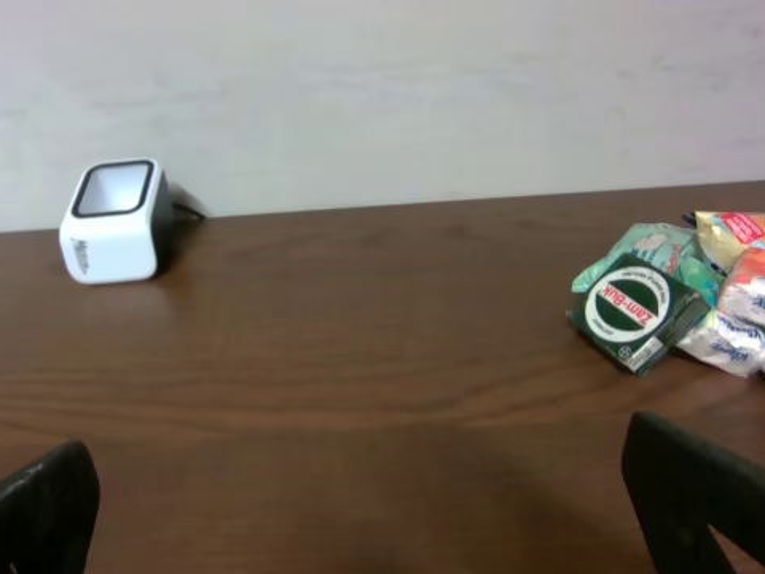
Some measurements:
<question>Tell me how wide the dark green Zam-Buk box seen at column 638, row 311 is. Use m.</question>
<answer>about 0.063 m</answer>
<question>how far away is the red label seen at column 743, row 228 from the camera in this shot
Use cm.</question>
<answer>about 36.8 cm</answer>
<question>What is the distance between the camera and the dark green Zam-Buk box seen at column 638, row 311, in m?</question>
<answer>about 0.336 m</answer>
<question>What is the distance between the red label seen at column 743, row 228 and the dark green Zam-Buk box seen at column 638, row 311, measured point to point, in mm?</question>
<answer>about 116 mm</answer>
